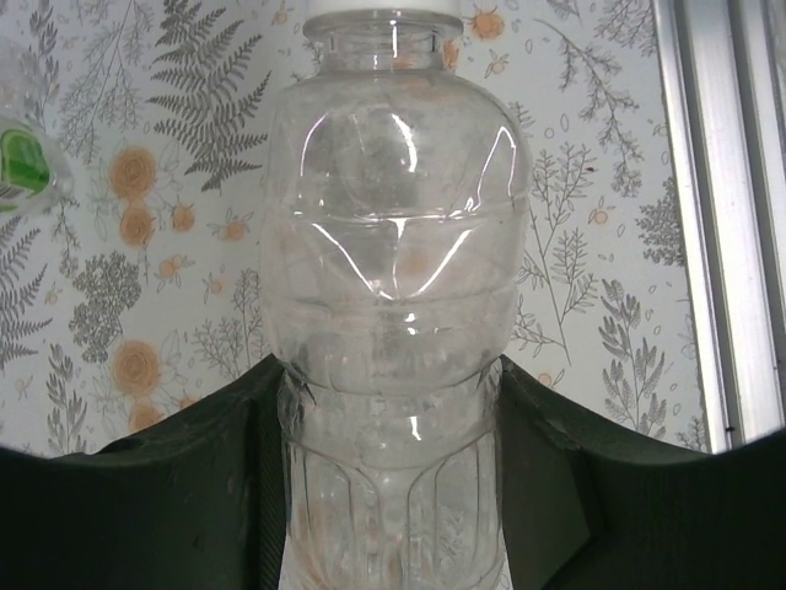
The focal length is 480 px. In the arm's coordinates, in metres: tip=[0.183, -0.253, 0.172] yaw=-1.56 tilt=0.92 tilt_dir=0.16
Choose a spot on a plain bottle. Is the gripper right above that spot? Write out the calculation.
Plain bottle: pixel (393, 283)
Spot straight below the gripper: (392, 356)
Gap right in the picture: about 0.013 m
Gap up in the picture: about 0.020 m
Picture right, in the arm's axes = (cos(yaw), sin(yaw)) = (cos(-1.56), sin(-1.56)) = (0.011, -1.000)
Picture up, in the arm's axes = (-sin(yaw), cos(yaw)) = (1.000, 0.011)
Move = gap right * picture right + gap up * picture up = 0.013 * (0.011, -1.000) + 0.020 * (1.000, 0.011) = (0.020, -0.013) m
Target = tip + move = (0.183, -0.253) + (0.020, -0.013) = (0.203, -0.266) m
Length of the move = sqrt(0.020^2 + (-0.013)^2) = 0.024 m
Lined up (within 0.02 m)? 0.024 >= 0.02, so no
